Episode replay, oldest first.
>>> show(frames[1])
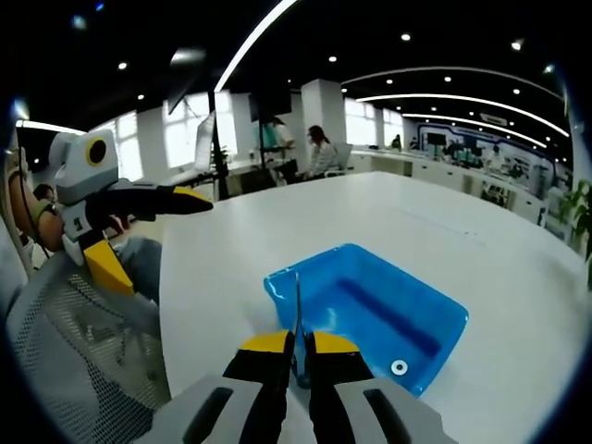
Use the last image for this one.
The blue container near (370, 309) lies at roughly 20.1 centimeters from the camera.
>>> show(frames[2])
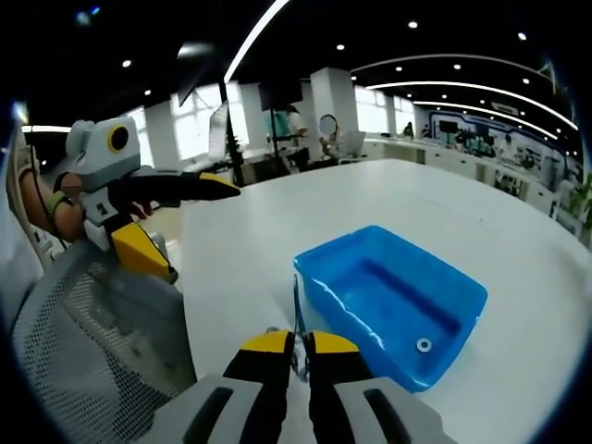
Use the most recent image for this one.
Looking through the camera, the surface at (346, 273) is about 23.2 centimeters away.
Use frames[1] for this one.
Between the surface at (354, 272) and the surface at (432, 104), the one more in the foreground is the surface at (354, 272).
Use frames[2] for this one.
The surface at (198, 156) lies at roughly 323.7 centimeters from the camera.
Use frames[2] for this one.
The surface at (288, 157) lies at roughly 221.9 centimeters from the camera.
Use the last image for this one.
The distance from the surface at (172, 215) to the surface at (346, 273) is 330.0 centimeters.
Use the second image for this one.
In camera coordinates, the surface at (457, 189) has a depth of 50.9 centimeters.
